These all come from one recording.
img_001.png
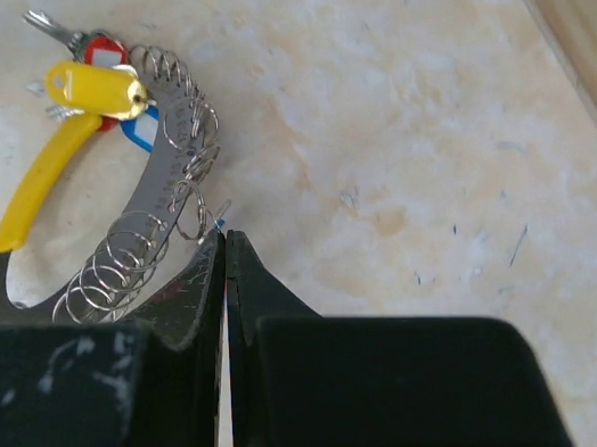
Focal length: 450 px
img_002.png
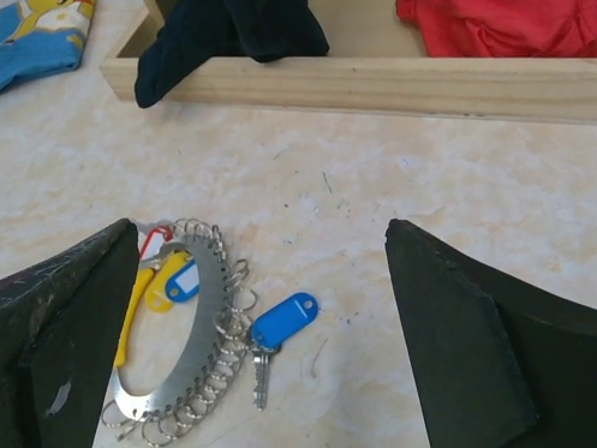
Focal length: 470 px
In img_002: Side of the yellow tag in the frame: left.
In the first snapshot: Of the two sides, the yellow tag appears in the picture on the left.
